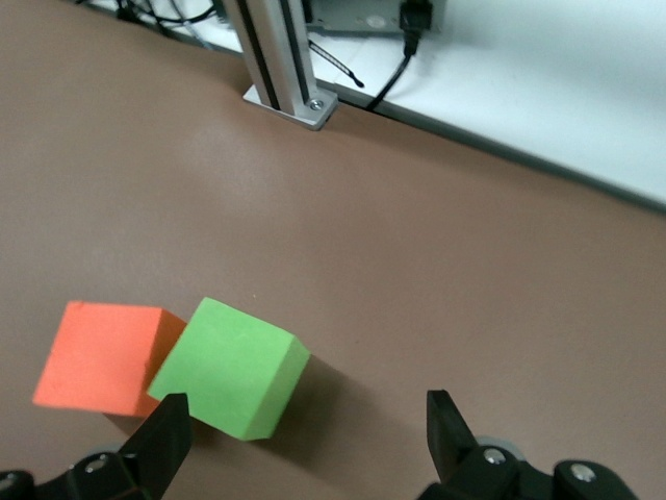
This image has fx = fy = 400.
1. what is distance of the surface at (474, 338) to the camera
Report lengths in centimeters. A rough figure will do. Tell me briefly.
The z-distance from the camera to the surface at (474, 338) is 26cm.
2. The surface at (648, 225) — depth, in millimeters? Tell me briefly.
The surface at (648, 225) is at a depth of 280mm.
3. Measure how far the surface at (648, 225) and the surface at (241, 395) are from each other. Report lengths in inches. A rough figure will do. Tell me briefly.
The direct distance between the surface at (648, 225) and the surface at (241, 395) works out to 12in.
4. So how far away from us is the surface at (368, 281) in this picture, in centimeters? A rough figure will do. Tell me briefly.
The estimated depth of the surface at (368, 281) from the camera is 29cm.
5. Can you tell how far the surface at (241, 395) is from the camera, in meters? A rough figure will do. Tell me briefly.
In this image, the depth of the surface at (241, 395) is roughly 0.21m.
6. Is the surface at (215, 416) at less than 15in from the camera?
Yes
